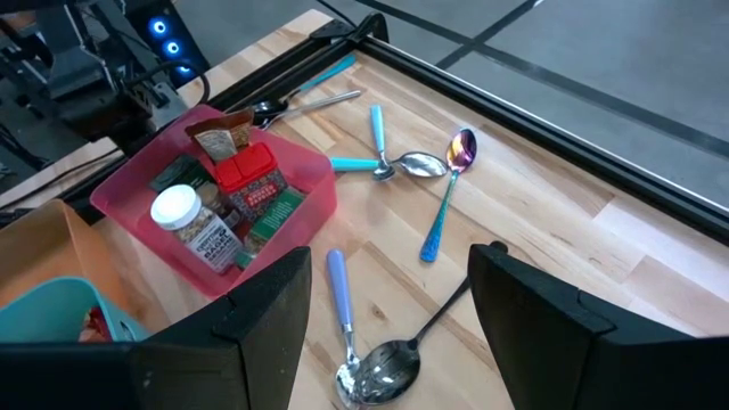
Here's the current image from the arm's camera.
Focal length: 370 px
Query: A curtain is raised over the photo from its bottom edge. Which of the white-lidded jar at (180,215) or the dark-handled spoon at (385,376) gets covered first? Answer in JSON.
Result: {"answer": "the dark-handled spoon"}
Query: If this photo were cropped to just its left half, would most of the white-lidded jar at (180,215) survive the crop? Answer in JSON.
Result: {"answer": "yes"}
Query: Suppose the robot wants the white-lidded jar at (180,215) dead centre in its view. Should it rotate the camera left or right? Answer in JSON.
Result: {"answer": "left"}
